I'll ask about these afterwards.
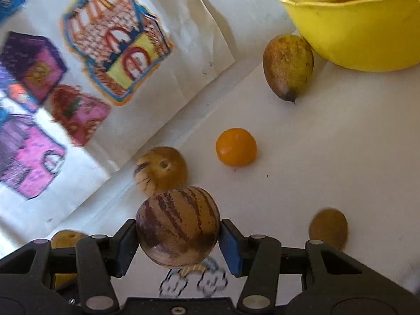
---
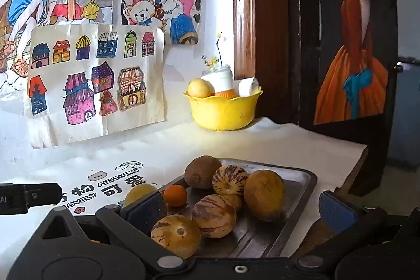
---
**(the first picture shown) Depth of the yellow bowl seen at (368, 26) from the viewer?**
5.5 in

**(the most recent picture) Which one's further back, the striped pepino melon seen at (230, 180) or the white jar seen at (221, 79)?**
The white jar

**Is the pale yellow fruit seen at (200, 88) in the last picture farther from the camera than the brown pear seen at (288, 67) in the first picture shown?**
Yes

